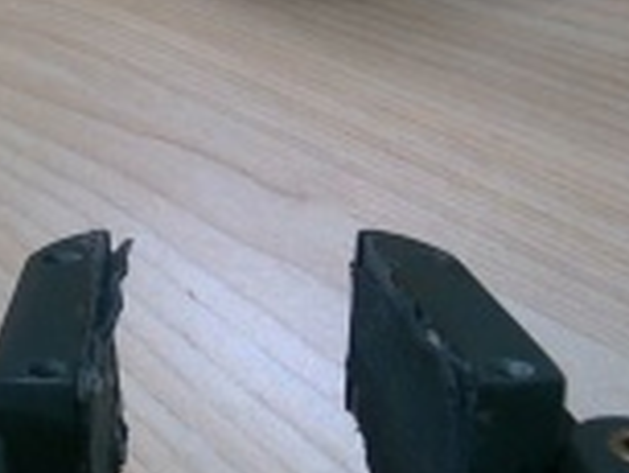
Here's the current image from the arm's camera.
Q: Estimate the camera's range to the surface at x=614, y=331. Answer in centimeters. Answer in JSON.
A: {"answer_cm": 18}
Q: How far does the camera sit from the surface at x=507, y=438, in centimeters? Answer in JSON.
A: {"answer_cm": 8}
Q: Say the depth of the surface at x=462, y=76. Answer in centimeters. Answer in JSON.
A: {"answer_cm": 22}
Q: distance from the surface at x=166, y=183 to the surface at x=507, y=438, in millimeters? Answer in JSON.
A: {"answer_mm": 155}
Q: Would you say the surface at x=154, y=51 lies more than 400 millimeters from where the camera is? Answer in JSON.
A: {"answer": false}
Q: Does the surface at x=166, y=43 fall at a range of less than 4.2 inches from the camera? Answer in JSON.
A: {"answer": false}
